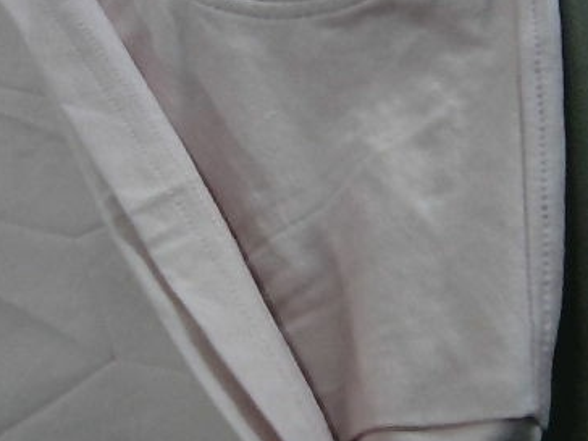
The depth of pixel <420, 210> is 20 centimeters.
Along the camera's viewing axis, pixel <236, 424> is 20 centimeters out.
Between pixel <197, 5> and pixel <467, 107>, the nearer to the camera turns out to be pixel <467, 107>.
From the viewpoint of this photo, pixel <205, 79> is 23 centimeters away.
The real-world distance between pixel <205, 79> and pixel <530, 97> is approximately 9 centimeters.
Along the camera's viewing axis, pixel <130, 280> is 23 centimeters out.
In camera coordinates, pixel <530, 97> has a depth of 19 centimeters.
